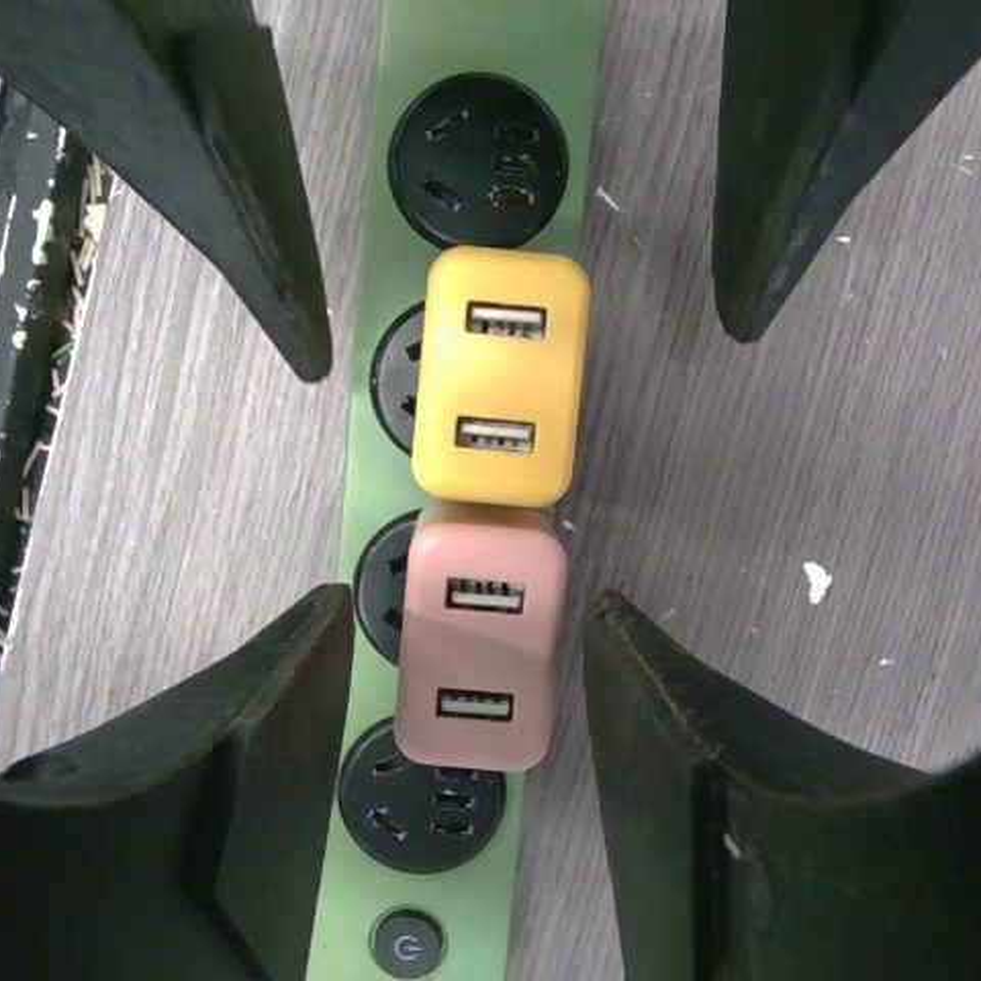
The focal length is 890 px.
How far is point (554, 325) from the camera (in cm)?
13.7
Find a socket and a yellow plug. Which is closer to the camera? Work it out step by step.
Socket: at (475, 148), depth ≈ 17.8 cm
Yellow plug: at (505, 297), depth ≈ 13.6 cm
Depths: 13.6 < 17.8
Answer: yellow plug
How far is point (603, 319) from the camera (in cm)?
21.2
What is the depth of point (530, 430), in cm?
13.9
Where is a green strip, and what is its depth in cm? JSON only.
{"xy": [524, 39], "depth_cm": 17.8}
